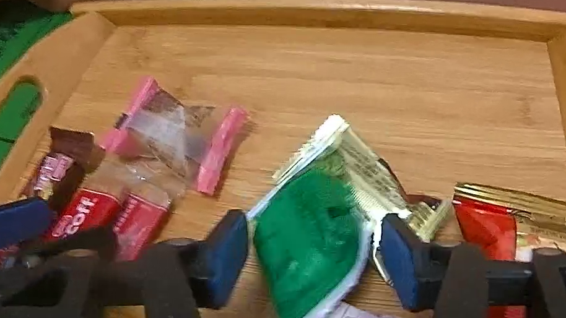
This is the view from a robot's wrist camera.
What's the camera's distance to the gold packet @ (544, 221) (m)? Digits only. 0.148
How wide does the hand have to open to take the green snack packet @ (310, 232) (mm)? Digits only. 36
